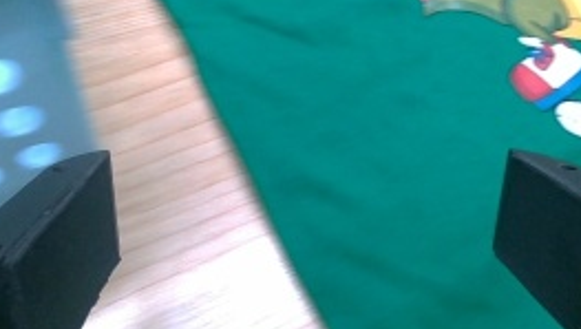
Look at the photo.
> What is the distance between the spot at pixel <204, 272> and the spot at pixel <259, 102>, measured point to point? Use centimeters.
Approximately 6.1 centimetres.
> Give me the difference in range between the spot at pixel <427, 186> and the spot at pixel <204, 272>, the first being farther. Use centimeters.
The gap is 2.1 centimetres.
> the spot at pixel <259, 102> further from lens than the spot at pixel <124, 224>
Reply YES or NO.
YES
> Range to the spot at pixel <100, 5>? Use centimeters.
That's 18.0 centimetres.
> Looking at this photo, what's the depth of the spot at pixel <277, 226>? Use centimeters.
Its depth is about 14.1 centimetres.
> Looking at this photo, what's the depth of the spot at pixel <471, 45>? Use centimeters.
18.8 centimetres.
